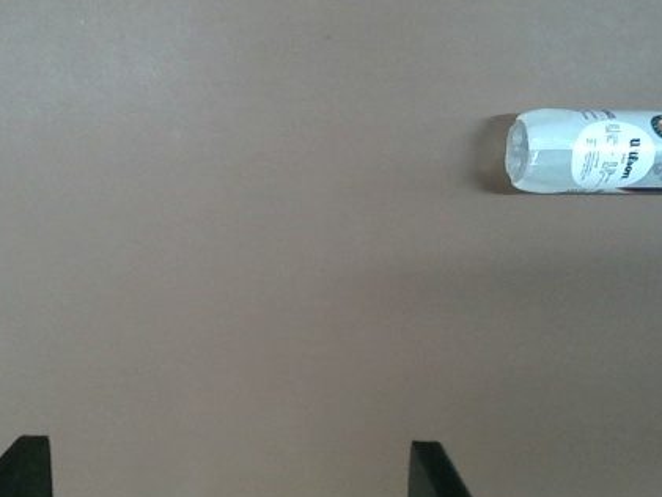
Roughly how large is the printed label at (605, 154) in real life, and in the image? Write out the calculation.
True size ≈ 6.9 cm
Endpoints: (573, 154), (654, 154)
Size in pixels = 654 - 573 = 81 px
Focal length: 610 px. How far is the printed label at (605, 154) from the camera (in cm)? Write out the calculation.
Depth = focal length · true size / size in pixels = 610 · 6.9 / 81 = 52.0 cm
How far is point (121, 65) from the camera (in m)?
0.59
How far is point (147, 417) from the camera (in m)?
0.67
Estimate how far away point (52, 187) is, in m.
0.61
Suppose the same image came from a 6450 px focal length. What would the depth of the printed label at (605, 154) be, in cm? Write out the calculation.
Depth = focal length · true size / size in pixels = 6450 · 6.9 / 81 = 549.4 cm
